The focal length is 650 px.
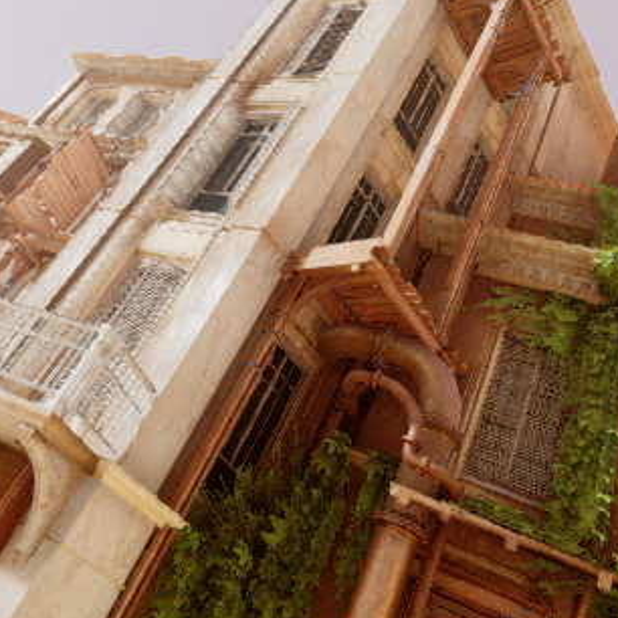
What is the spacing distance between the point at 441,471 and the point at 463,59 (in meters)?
9.91

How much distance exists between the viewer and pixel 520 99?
1256 centimetres

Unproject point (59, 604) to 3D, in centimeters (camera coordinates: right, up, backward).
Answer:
(-256, -299, -649)

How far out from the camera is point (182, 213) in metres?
10.4

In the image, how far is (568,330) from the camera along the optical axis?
10.6 metres

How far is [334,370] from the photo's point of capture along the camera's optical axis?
10.5 metres

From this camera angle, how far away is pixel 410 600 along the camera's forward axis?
8453 millimetres

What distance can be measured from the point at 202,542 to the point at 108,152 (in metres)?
13.0

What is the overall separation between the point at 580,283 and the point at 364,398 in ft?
12.7

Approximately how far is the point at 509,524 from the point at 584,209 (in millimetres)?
8806

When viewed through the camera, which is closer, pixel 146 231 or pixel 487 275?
pixel 146 231

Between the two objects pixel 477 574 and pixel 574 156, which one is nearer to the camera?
pixel 477 574

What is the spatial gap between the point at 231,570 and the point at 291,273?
3896mm

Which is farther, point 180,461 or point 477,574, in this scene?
point 477,574

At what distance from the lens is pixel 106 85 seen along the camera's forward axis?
2089 cm

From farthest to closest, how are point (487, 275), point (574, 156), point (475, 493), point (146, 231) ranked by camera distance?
point (574, 156) → point (487, 275) → point (146, 231) → point (475, 493)

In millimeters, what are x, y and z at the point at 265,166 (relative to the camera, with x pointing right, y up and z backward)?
(-728, 2311, -10252)

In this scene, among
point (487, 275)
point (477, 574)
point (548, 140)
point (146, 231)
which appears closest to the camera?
point (477, 574)

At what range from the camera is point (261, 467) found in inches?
377

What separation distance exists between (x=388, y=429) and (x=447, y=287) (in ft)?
7.61

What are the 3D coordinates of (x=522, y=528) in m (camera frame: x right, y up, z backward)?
(2.50, -2.60, -8.40)

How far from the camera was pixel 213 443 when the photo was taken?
7993mm

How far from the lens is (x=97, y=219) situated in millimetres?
10333
